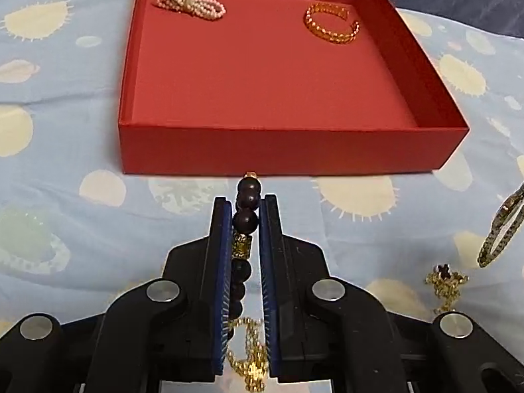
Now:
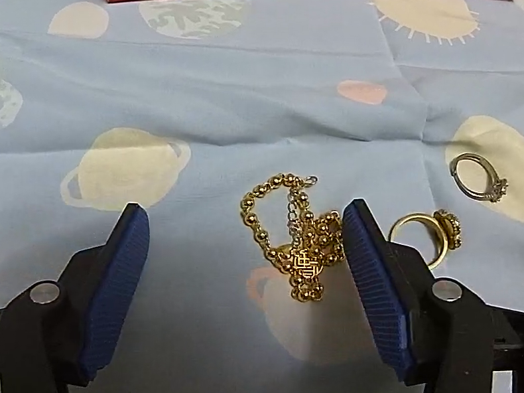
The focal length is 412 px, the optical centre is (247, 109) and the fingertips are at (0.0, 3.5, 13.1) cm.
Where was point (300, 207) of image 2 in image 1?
[253, 338]
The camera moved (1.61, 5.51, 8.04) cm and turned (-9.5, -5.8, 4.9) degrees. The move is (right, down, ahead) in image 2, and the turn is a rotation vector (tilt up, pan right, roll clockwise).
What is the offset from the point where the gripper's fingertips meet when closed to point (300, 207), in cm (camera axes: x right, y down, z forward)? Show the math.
Same point in image 1: (253, 338)
Lens distortion: too large to triangulate
Estimated depth ~ 13.2 cm
Right of the camera = (x - centre x) * depth / focal length = (300 - 247) * 13.2 / 412 = 1.7 cm
Down from the camera = (y - centre y) * depth / focal length = (207 - 109) * 13.2 / 412 = 3.1 cm
Offset = (right, down, depth) - fingertips = (1.7, 3.1, 13.2) - (0.0, 3.5, 13.1) = (1.7, -0.4, 0.1) cm
Between the fingers? yes
